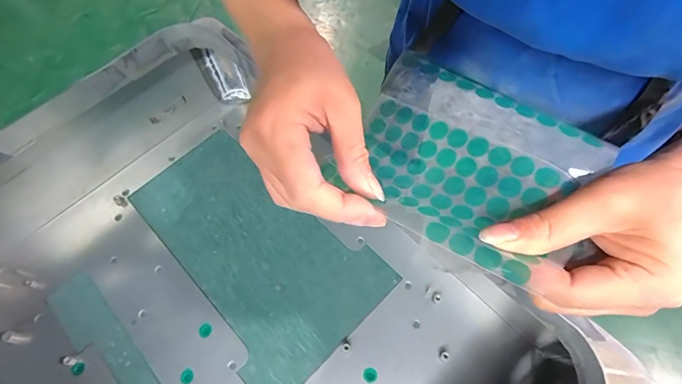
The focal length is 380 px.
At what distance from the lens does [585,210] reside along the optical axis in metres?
0.169

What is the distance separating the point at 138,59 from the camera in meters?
0.330

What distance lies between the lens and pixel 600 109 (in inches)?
13.28

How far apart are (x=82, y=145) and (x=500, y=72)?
40.9 cm

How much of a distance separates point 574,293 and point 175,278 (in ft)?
1.106

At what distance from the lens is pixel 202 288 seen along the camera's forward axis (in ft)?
1.195

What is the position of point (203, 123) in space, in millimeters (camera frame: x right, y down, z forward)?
(-164, -81, 450)

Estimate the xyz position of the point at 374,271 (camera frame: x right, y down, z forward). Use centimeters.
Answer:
(3.3, 7.7, 36.3)

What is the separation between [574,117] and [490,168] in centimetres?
19.5

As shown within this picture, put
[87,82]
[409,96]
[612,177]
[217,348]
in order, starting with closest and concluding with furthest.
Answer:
1. [612,177]
2. [409,96]
3. [87,82]
4. [217,348]

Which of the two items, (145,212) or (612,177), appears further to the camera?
(145,212)

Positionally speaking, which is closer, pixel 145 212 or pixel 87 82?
pixel 87 82

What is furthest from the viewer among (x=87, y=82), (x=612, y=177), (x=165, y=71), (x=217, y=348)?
(x=165, y=71)

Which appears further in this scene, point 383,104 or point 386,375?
point 386,375

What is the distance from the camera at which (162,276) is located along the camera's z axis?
371 millimetres

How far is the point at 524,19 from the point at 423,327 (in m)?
0.256

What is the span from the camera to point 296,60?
0.192 m

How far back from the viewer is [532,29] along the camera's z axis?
0.248m

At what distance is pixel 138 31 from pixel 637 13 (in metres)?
1.750

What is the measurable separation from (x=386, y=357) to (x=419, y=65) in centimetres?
24.2

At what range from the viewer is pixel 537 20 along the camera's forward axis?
9.41 inches

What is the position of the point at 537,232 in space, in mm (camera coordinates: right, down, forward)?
(90, 19, 173)

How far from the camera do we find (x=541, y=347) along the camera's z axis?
0.327 metres
